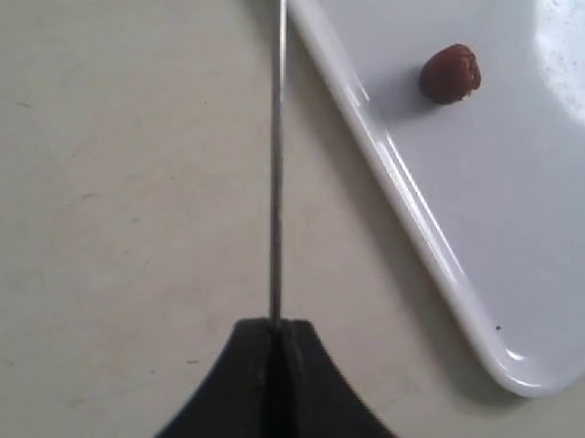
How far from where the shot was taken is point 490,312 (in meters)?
0.279

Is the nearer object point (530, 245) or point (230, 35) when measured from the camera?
point (230, 35)

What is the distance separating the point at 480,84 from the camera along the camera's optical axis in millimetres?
269

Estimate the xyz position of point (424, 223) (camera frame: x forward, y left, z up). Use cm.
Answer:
(27.0, -6.2, -0.2)

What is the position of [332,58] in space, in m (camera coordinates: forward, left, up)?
(0.265, -0.019, 0.075)

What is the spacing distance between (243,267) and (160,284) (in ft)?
0.120

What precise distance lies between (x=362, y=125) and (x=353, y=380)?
0.382 ft

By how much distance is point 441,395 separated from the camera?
0.270 meters

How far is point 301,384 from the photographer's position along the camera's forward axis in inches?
3.52

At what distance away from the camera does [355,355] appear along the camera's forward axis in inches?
10.29

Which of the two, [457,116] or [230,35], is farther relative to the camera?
[457,116]

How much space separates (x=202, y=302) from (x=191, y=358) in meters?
0.024

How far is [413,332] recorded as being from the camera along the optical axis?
269 millimetres

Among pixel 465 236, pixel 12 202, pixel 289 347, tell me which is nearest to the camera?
pixel 289 347

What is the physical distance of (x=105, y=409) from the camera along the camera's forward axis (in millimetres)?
231

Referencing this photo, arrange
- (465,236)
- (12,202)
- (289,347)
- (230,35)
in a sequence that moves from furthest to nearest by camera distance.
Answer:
(465,236) → (230,35) → (12,202) → (289,347)

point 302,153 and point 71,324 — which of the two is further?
point 302,153

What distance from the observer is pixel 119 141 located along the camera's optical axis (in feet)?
0.792

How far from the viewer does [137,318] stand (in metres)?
0.237

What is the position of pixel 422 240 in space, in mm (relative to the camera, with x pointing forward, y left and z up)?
(266, -60, -10)

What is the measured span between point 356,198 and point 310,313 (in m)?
0.058

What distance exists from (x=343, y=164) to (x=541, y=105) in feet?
0.365

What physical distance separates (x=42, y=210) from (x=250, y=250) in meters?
0.088
